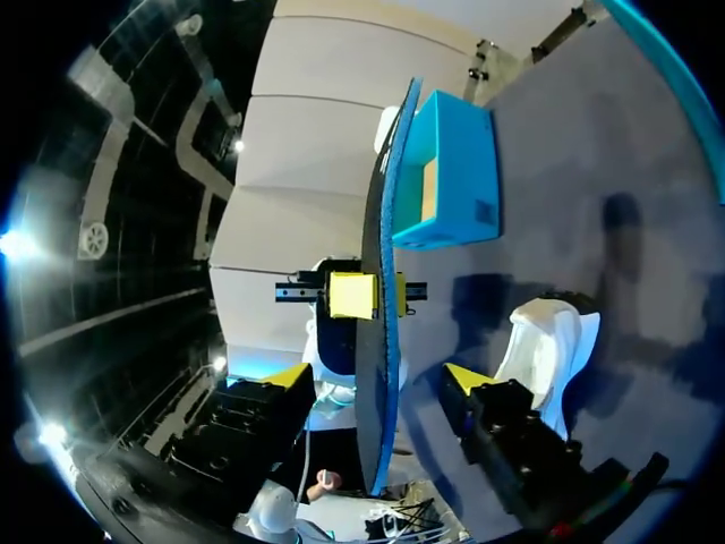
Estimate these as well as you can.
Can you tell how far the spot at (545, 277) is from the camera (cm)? About 29 centimetres.
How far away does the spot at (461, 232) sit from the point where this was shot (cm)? Around 42 centimetres.
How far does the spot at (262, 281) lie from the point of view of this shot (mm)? Close to 1542 millimetres.
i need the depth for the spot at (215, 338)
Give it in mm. It's 5751 millimetres away.
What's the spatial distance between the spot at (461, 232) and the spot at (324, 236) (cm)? The distance is about 142 centimetres.
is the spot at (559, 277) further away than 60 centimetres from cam nope
